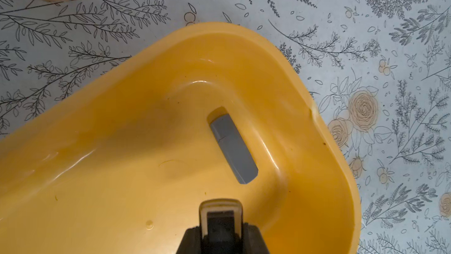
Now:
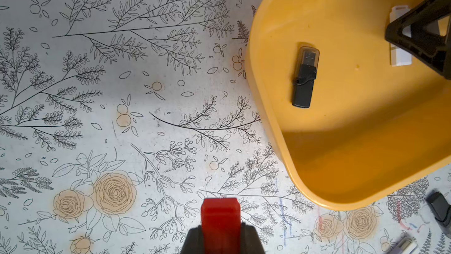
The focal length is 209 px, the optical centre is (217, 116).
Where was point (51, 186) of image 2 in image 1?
out of view
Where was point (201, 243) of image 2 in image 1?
on the gripper
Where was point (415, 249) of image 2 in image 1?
out of view
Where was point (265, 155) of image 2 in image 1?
out of view
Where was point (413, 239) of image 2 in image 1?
out of view
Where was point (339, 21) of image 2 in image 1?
[98, 191]
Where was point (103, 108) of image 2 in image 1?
out of view
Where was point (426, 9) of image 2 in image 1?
moved
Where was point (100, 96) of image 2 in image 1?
out of view
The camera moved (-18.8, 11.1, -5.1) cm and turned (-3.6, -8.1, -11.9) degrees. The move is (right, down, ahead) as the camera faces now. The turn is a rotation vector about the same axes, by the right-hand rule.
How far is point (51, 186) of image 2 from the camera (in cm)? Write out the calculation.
In image 1: out of view, so can't triangulate
Depth by eye: about 18.9 cm
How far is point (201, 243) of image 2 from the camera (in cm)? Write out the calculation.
In image 1: it moves with the camera, so can't triangulate
Depth by eye: about 7.1 cm
